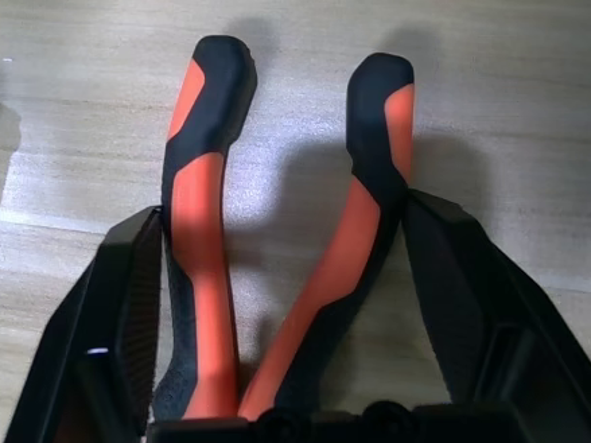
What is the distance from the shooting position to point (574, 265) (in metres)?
0.15

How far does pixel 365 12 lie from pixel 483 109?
0.04 metres

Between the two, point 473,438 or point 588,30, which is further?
point 588,30

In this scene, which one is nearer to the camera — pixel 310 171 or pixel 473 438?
pixel 473 438

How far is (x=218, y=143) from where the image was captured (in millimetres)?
134

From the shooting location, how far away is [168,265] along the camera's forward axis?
13.0cm

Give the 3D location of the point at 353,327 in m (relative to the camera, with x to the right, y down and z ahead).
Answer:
(0.015, 0.028, 0.145)

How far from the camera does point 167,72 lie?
14.7 cm

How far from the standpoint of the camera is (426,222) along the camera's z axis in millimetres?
114

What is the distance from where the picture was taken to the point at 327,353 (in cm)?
13.3

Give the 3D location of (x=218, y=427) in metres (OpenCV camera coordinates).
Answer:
(-0.010, 0.026, 0.067)

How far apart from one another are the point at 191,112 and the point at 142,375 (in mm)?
67

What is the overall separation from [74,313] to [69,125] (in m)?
0.08

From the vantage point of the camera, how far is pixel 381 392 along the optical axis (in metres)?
0.15

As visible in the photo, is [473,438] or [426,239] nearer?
[473,438]

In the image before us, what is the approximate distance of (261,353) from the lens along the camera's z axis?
14.5 centimetres

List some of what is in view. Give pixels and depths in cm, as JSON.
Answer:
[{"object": "pliers", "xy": [337, 256], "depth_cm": 13.2}]
